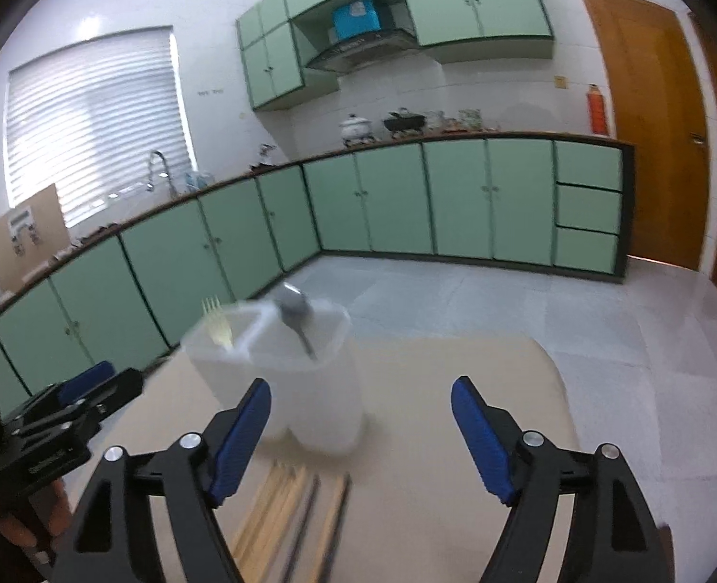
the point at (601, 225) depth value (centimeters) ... 110
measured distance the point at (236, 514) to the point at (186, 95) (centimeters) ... 253
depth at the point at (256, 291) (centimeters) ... 181
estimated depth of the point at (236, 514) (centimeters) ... 19
